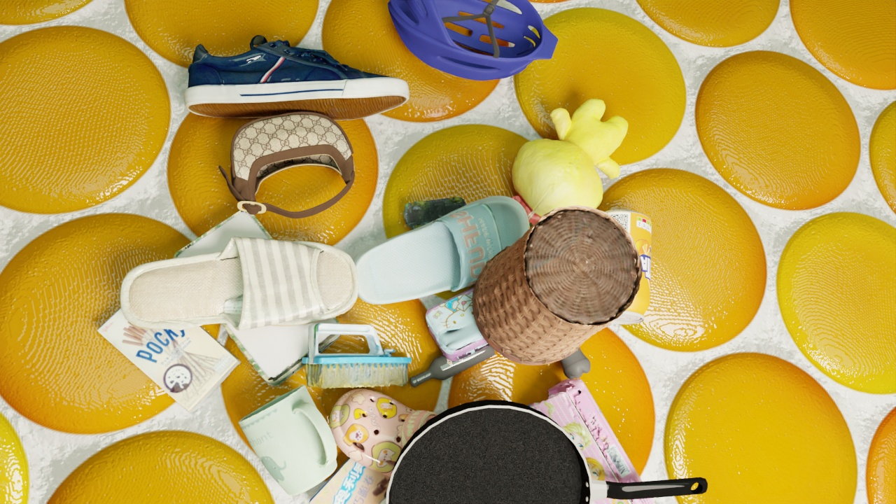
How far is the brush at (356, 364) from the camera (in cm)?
77.7
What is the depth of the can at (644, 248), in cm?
85.7
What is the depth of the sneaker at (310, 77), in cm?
86.2
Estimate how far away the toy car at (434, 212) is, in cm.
87.0
